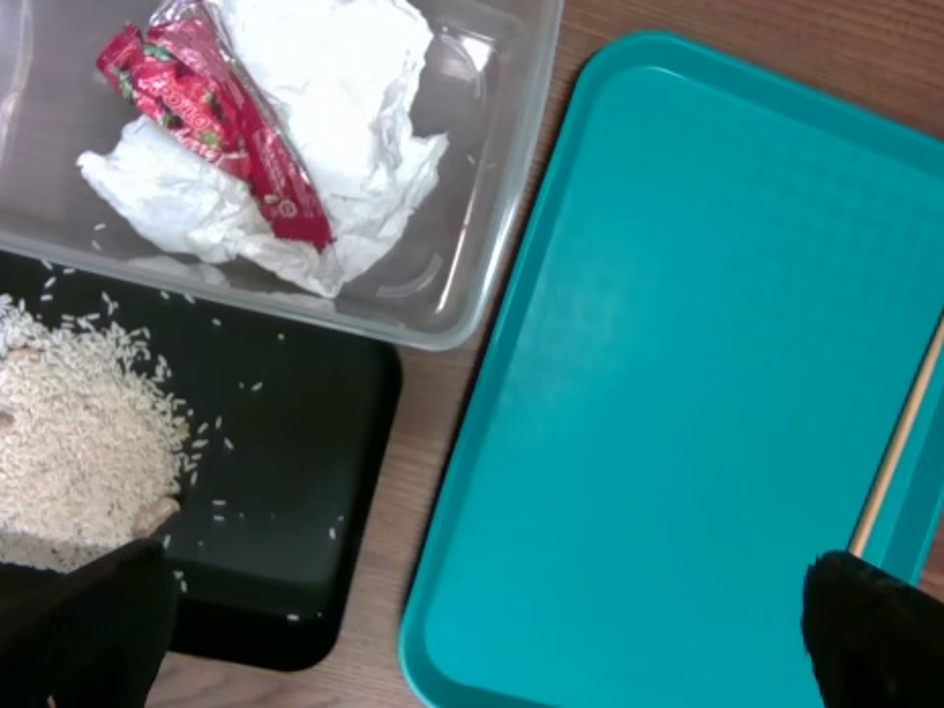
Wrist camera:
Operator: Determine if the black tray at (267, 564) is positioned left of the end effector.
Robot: yes
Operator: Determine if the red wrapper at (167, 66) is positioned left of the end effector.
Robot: yes
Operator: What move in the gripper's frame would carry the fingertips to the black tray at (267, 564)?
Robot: The gripper should go 12.8 cm to the left, 20.6 cm down and 21.0 cm forward.
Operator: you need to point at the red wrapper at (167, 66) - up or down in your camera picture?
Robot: The gripper should go up.
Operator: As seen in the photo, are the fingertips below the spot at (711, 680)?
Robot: No.
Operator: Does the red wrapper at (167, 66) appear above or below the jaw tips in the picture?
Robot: In the picture, the red wrapper at (167, 66) is above the jaw tips.
